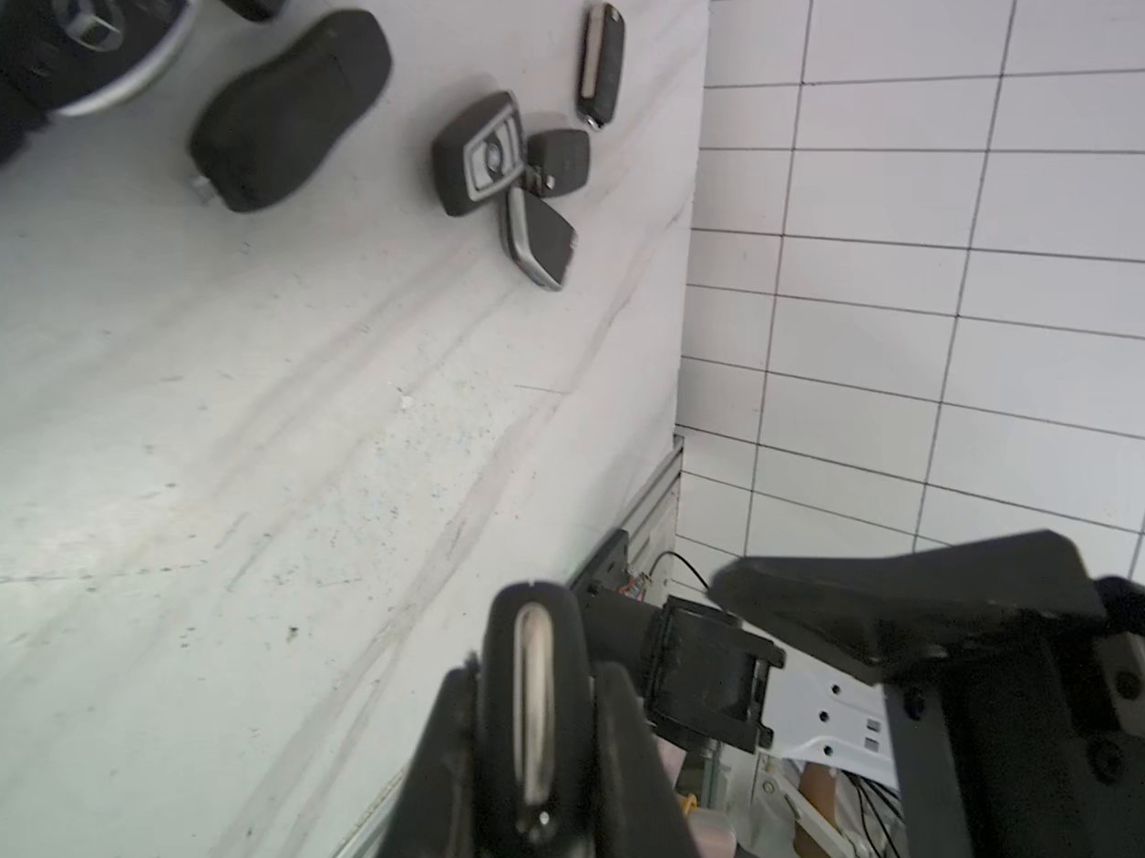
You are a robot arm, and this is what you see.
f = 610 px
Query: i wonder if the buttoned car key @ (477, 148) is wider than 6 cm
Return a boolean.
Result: false
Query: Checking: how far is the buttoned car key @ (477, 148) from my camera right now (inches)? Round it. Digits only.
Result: 11
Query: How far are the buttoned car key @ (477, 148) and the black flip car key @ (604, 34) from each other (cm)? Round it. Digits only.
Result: 16
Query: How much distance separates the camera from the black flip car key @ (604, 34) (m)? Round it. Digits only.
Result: 0.38
